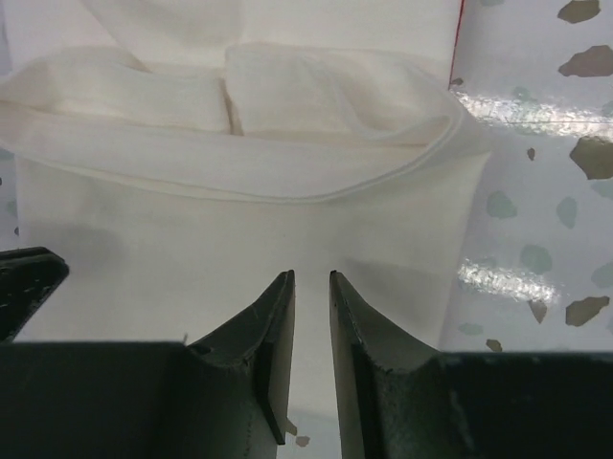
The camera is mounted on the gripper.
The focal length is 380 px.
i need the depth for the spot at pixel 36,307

about 6.3 in

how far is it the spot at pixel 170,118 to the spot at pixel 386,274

about 5.1 in

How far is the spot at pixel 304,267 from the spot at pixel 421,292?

about 2.3 in

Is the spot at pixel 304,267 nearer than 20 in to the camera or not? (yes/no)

yes

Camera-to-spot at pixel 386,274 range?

about 7.0 in

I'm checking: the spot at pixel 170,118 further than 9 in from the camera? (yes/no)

no

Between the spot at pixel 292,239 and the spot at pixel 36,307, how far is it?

about 4.5 in

